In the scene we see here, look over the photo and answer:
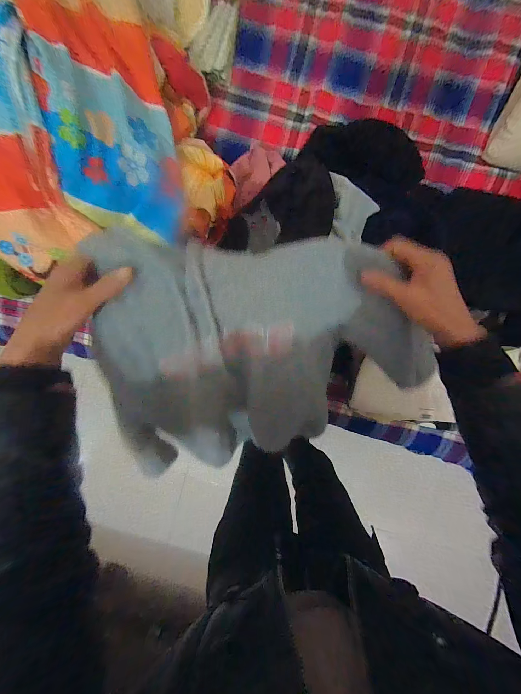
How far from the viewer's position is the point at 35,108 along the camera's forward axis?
0.447 meters

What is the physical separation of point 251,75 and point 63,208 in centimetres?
59.2

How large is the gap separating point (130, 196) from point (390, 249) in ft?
1.699

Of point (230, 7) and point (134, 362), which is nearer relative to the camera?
point (134, 362)

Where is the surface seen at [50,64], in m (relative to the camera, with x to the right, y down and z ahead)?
(-0.347, -0.467, 0.434)

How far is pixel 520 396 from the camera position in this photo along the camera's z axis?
26.2cm

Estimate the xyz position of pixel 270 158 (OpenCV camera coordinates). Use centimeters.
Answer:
(2.5, -46.2, 64.4)

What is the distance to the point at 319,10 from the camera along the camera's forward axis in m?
0.664

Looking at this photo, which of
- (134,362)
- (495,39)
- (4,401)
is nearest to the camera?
(4,401)

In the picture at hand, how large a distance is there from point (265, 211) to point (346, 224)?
19.1cm

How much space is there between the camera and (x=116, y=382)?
1.171 feet

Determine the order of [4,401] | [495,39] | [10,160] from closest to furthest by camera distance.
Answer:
1. [4,401]
2. [10,160]
3. [495,39]

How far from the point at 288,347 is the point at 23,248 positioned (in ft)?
1.957

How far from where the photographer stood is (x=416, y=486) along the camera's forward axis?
0.818 metres

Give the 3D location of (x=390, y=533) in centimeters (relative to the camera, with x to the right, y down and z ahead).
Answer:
(42.5, 61.1, 85.7)

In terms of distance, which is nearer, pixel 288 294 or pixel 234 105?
pixel 288 294

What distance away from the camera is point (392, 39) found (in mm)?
675

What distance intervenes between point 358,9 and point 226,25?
1.104 ft

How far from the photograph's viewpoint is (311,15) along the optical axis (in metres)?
0.665

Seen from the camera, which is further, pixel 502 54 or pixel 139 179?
pixel 502 54

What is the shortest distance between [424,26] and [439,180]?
0.371 meters

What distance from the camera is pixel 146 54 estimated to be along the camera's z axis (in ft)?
1.690

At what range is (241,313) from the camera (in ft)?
1.087
